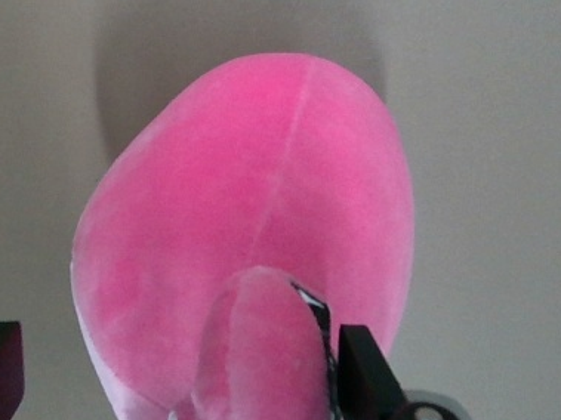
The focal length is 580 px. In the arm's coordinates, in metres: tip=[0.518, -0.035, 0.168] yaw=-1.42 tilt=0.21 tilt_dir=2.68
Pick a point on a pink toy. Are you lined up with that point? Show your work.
Pink toy: at (243, 200)
Spot straight below the gripper: (182, 360)
Error right in the image ≈ 0.015 m
Error up in the image ≈ 0.041 m
Image right, in the arm's axes = (cos(yaw), sin(yaw)) = (cos(-1.42), sin(-1.42)) = (0.150, -0.989)
Image up, in the arm's axes = (-sin(yaw), cos(yaw)) = (0.989, 0.150)
Move = error right × image right + error up × image up = 0.015 × (0.150, -0.989) + 0.041 × (0.989, 0.150) = (0.043, -0.009) m
New position = tip + move = (0.518, -0.035) + (0.043, -0.009) = (0.561, -0.044) m
Length of the move = √(0.043² + (-0.009)²) = 0.044 m
Lined up (within 0.02 m)? 0.044 ≥ 0.02, so no
